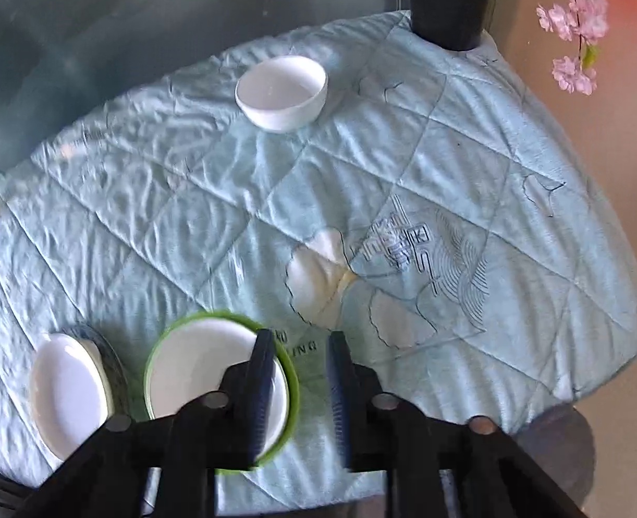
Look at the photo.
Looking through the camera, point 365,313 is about 266 mm away.
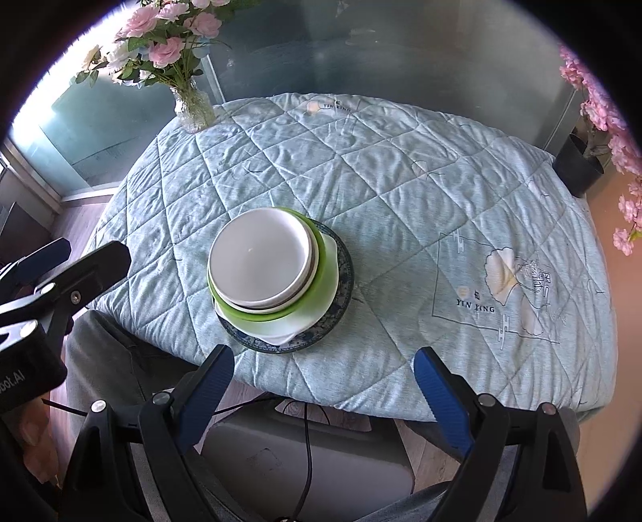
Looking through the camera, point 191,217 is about 361 mm away.
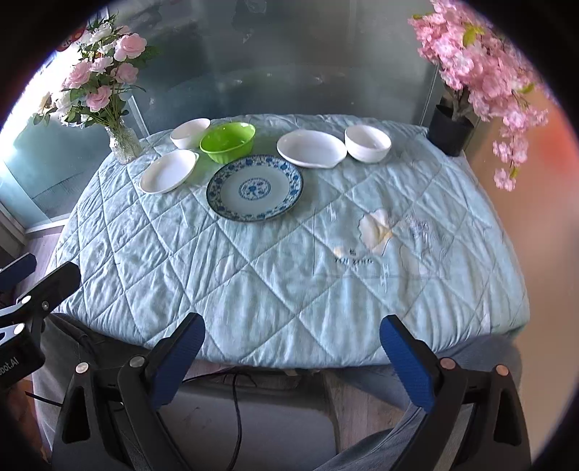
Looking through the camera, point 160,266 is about 327 mm away.
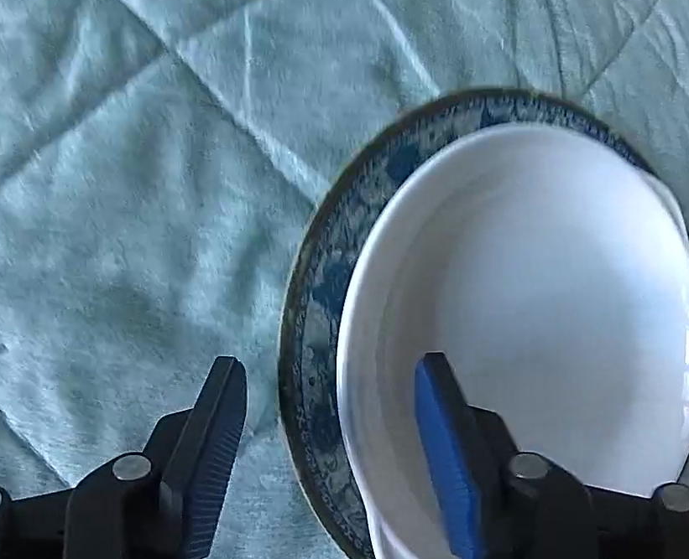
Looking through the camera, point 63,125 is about 130 mm away.
